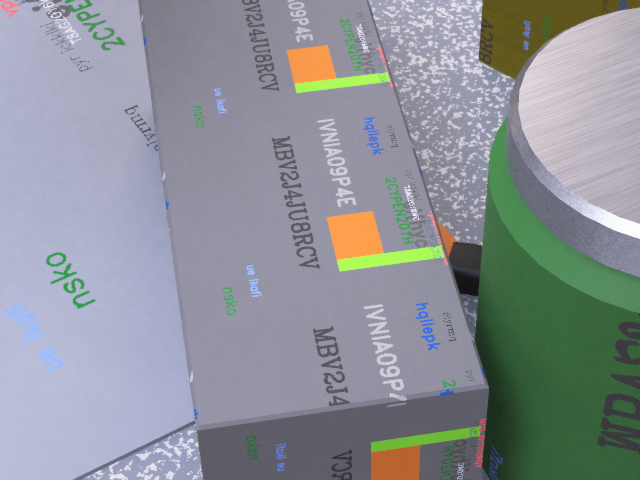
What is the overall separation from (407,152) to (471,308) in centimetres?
7.5

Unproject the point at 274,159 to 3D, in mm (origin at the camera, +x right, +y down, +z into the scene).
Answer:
(-12, -21, 394)

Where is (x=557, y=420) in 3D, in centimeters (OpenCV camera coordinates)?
(5.6, 4.3, 35.8)

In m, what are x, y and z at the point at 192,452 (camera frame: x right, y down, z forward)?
(-0.035, 0.059, 0.417)

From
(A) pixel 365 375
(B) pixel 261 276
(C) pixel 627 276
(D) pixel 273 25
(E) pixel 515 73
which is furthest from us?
(E) pixel 515 73

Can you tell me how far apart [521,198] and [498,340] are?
45 millimetres

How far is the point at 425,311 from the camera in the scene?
0.357m

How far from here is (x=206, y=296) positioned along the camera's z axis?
14.23 inches

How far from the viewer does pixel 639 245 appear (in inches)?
12.24

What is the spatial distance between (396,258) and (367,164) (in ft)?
0.112

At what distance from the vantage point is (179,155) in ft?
1.300

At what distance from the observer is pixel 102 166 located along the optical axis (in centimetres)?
49.6

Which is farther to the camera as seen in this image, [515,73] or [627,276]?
[515,73]

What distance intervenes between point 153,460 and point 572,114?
15.8cm

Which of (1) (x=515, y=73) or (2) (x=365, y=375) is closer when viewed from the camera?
(2) (x=365, y=375)

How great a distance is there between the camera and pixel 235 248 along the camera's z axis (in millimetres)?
372

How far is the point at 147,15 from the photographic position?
1.438ft

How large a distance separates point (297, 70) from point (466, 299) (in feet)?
0.293

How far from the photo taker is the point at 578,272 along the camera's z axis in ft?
1.065

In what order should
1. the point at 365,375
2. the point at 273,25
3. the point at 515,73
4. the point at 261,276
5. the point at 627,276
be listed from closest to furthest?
the point at 627,276 → the point at 365,375 → the point at 261,276 → the point at 273,25 → the point at 515,73

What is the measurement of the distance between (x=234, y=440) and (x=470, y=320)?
128 mm

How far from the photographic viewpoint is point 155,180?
0.491 meters

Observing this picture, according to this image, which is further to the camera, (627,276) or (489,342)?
(489,342)
